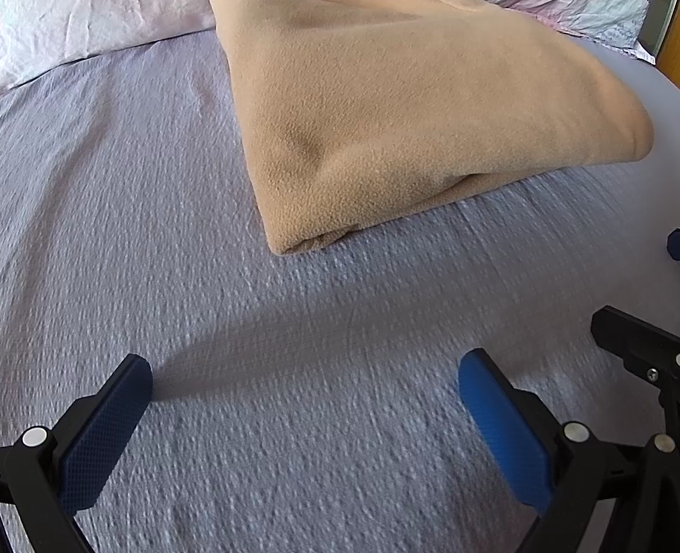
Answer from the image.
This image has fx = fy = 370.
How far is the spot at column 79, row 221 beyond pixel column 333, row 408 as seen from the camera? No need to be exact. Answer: It's 3 cm deeper.
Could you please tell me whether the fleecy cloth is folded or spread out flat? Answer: The fleecy cloth is folded.
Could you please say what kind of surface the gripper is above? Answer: A bed with a sheet on it
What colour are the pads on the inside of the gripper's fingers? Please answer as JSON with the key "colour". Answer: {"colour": "blue"}
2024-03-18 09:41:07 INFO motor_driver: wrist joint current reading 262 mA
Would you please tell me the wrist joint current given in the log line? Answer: 262 mA
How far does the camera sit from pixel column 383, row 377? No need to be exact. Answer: It's 12 cm away.
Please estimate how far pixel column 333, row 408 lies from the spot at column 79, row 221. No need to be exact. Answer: Close to 15 cm.
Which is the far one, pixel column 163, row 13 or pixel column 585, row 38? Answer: Farther: pixel column 585, row 38
